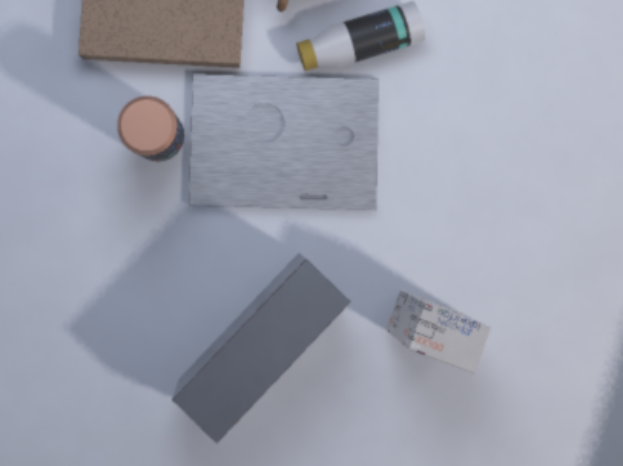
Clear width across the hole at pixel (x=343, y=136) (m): 0.020
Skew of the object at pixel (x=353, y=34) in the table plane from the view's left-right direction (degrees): 17
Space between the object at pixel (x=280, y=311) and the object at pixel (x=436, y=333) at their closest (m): 0.057
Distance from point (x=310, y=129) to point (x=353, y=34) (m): 0.105
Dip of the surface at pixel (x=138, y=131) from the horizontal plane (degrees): 0
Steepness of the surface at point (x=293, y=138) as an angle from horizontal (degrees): 0
